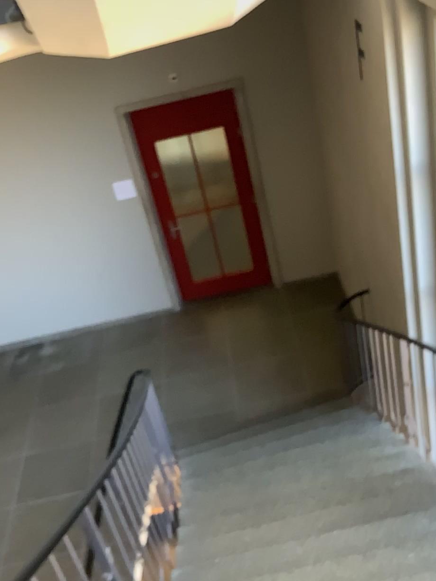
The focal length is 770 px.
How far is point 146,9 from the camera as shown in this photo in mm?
4148

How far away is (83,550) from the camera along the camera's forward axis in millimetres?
2622

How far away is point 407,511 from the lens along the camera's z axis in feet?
13.0

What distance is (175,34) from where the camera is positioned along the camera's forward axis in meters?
4.60

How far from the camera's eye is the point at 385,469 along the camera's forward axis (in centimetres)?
471

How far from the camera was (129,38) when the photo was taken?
4560mm

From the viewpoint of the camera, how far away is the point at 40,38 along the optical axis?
14.6 feet

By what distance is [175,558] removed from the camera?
4.00 metres

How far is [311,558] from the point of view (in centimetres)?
367

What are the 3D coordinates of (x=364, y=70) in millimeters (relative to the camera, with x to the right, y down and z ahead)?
(929, -1392, 4938)
